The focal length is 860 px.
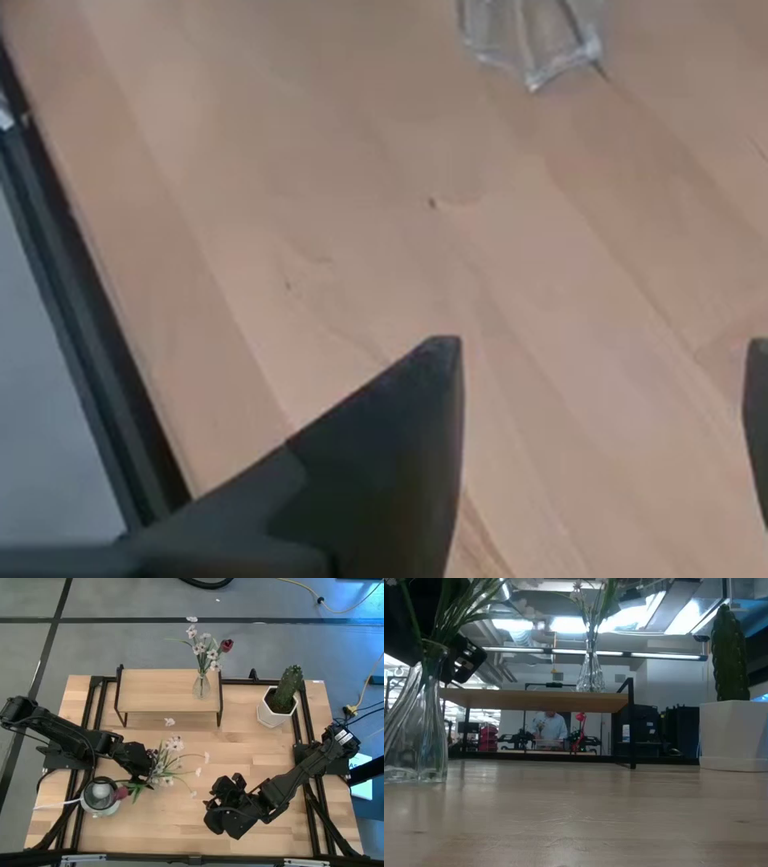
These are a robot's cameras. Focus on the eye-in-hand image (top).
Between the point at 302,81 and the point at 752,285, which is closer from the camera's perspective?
the point at 752,285

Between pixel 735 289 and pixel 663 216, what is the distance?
0.038m

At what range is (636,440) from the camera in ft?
0.934

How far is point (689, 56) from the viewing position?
317mm

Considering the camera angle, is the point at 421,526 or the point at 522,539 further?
the point at 522,539

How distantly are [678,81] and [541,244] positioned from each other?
0.275 feet

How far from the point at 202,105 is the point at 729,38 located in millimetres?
239

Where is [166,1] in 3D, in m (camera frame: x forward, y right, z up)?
(0.443, -0.107, 0.145)

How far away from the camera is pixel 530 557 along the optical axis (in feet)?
0.949

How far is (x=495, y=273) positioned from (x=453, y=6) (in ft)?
0.416

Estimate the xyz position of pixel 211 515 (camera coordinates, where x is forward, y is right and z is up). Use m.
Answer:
(0.067, -0.012, -0.017)

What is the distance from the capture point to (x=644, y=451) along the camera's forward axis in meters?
0.282

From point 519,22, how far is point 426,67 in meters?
0.044

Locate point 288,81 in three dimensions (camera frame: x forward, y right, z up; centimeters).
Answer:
(39.6, -4.2, 9.5)

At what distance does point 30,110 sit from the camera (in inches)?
18.20

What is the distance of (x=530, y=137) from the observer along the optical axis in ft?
1.103

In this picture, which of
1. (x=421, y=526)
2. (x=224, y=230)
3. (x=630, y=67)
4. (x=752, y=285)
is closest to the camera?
(x=421, y=526)

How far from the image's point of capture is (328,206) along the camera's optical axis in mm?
367

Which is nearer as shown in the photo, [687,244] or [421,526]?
[421,526]

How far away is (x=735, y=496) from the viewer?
265 millimetres

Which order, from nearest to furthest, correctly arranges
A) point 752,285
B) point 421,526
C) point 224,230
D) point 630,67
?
point 421,526, point 752,285, point 630,67, point 224,230

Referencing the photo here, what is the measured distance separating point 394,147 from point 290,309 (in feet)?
0.261

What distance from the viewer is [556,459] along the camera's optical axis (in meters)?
0.295
